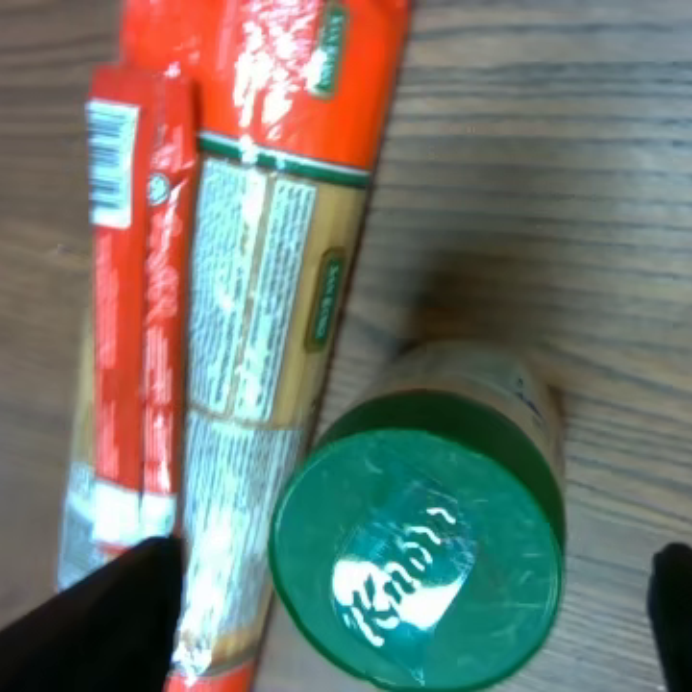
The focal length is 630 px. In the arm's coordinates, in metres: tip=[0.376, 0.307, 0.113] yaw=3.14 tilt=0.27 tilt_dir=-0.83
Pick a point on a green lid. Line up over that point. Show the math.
Green lid: at (416, 544)
Spot straight below the gripper: (451, 476)
Error right in the image ≈ -0.007 m
Error up in the image ≈ -0.016 m
Image right, in the arm's axes = (cos(yaw), sin(yaw)) = (cos(3.14), sin(3.14)) = (-1.000, 0.002)
Image up, in the arm's axes = (-sin(yaw), cos(yaw)) = (-0.002, -1.000)
Move = error right × image right + error up × image up = -0.007 × (-1.000, 0.002) + (-0.016) × (-0.002, -1.000) = (0.007, 0.016) m
Target = tip + move = (0.376, 0.307) + (0.007, 0.016) = (0.383, 0.323) m
Distance to move = √(0.007² + 0.016²) = 0.017 m
Lined up before moving (within 0.02 m)? 0.017 < 0.02, so yes
